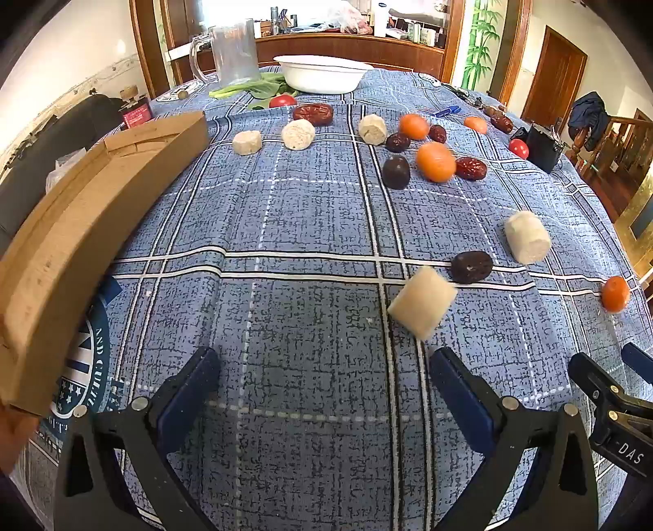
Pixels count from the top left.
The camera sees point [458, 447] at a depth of eight centimetres.
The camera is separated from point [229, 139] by twenty-three centimetres.
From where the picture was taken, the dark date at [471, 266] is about twelve centimetres away.
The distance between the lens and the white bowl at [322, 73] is twenty-six centimetres.
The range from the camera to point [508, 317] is twelve centimetres.
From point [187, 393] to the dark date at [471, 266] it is fifteen centimetres.
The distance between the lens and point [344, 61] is thirty-two centimetres.
